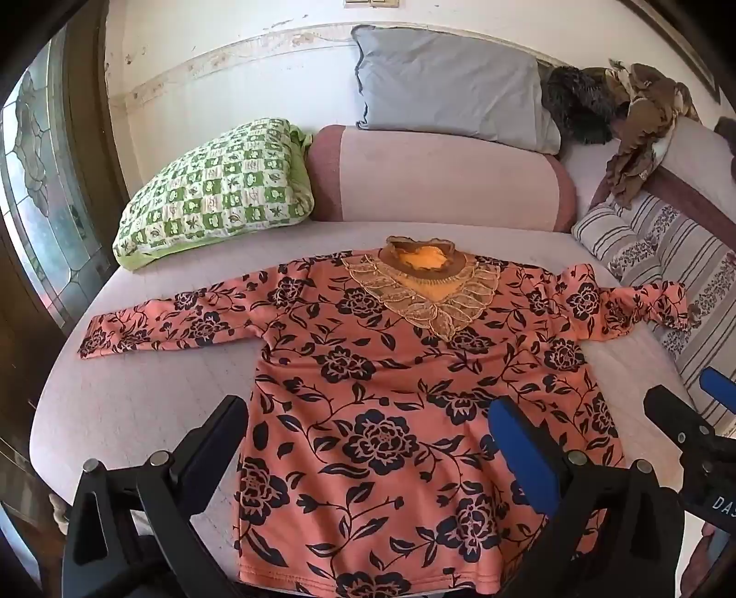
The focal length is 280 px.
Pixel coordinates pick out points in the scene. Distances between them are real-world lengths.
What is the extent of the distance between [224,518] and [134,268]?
0.593 metres

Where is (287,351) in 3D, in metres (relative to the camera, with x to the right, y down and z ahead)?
(-0.098, 0.043, 0.336)

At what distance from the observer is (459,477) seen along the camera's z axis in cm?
22.0

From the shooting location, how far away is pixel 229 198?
0.493 m

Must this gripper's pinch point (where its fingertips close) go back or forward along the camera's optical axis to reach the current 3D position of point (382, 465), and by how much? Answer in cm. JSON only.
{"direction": "forward", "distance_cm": 10.5}

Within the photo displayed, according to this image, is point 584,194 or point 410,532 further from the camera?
point 584,194

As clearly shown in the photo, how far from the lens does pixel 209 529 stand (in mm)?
179

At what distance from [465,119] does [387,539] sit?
2.863ft

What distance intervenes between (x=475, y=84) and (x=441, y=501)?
35.72 inches

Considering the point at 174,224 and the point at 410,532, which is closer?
the point at 410,532

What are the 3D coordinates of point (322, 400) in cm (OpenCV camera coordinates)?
(-4.8, 8.9, 28.7)

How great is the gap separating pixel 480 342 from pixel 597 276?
0.416 m

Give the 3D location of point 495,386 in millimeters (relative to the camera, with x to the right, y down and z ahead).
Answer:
(153, 84, 305)

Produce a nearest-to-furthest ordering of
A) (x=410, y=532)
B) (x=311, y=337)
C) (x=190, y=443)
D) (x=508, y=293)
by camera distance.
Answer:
1. (x=190, y=443)
2. (x=410, y=532)
3. (x=311, y=337)
4. (x=508, y=293)

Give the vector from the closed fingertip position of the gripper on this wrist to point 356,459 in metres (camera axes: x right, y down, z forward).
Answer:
(-0.010, 0.101, 0.111)

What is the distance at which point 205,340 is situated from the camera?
0.341 metres

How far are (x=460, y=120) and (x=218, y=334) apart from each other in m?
0.763

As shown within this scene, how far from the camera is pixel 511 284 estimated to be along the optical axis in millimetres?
450

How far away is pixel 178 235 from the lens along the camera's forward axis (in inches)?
18.83

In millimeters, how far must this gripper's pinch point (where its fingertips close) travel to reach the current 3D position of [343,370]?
195

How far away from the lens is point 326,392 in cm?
29.6

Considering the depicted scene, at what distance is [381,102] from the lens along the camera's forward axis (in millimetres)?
595

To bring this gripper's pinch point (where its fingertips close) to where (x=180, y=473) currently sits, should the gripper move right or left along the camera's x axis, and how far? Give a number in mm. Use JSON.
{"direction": "left", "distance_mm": 51}

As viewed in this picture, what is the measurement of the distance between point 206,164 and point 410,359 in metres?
0.585

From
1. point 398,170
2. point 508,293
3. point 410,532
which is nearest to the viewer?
point 410,532

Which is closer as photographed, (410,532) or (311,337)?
(410,532)

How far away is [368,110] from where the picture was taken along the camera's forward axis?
2.004 feet
